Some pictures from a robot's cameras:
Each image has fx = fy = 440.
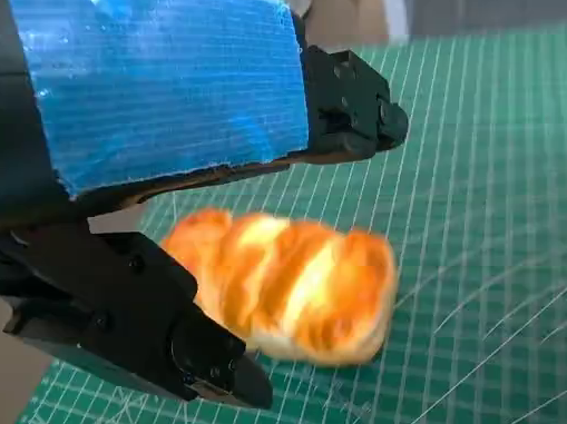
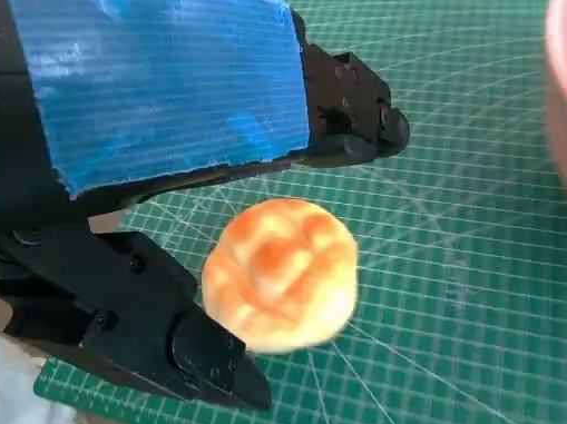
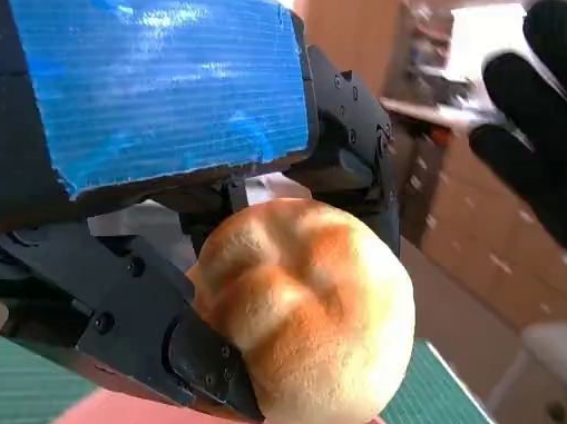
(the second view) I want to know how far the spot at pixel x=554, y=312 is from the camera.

Close to 7.8 inches.

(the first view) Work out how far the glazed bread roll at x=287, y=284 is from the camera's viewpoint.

Somewhere near 6.7 inches.

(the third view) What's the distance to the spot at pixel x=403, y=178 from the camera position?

Its depth is about 120.0 inches.

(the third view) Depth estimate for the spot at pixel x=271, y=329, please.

About 4.0 inches.

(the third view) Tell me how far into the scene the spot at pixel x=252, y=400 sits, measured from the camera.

4.2 inches from the camera.

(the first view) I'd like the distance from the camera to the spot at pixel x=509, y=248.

That's 7.6 inches.

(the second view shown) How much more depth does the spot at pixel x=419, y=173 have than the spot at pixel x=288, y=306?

About 2.6 inches.

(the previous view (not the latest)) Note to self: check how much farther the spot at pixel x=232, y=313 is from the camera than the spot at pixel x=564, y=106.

The spot at pixel x=232, y=313 is farther by 1.3 inches.

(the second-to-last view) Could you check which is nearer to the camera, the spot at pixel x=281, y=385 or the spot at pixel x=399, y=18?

The spot at pixel x=281, y=385.

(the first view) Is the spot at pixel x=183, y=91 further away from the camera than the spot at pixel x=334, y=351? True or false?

false

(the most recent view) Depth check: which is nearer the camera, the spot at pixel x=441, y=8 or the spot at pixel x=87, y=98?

It's the spot at pixel x=87, y=98.

